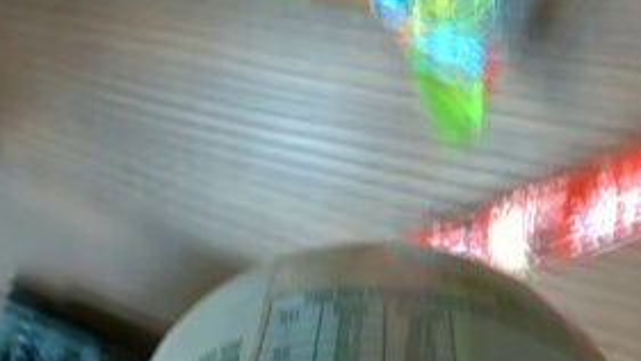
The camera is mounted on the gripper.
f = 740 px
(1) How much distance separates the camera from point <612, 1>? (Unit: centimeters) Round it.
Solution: 21 centimeters
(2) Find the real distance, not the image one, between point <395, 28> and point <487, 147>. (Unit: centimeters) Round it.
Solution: 5 centimeters
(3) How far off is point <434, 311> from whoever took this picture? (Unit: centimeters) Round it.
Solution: 8 centimeters
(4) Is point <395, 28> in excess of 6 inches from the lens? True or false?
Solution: True
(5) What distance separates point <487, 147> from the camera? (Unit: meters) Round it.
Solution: 0.26 meters
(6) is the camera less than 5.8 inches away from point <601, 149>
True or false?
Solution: False
